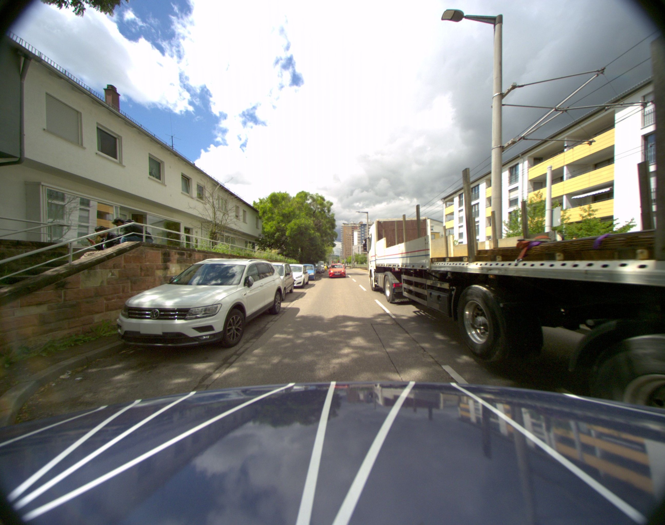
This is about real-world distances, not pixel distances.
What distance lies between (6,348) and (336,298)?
9376mm

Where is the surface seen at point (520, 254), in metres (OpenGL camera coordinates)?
(4.39, 0.24, -5.48)

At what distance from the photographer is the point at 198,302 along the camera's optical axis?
4081mm

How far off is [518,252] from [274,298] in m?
6.37

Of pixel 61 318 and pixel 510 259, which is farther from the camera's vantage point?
pixel 510 259

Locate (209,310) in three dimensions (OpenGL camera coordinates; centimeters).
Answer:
(-206, -75, -386)

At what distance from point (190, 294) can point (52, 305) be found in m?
1.89

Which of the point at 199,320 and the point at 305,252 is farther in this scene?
the point at 305,252

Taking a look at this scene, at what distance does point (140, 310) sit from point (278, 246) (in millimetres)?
33075

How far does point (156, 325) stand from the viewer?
3547 mm

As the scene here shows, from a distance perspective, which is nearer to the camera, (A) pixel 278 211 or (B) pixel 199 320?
(B) pixel 199 320

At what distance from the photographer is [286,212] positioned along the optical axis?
2488 cm

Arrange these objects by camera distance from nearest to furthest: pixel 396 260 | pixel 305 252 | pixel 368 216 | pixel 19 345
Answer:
1. pixel 19 345
2. pixel 396 260
3. pixel 305 252
4. pixel 368 216

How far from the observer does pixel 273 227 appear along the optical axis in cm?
2556

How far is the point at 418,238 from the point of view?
33.5 ft

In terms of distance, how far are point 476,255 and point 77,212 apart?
50.7 ft

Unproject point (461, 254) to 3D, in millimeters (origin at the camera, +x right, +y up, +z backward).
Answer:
(4387, 356, -8021)

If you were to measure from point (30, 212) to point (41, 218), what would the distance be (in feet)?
1.01

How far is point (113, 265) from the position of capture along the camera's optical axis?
4.74 m

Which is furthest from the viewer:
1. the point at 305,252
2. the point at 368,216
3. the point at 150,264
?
the point at 368,216

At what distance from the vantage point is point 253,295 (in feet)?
17.3

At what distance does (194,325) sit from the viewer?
3729 mm

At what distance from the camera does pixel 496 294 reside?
106 inches
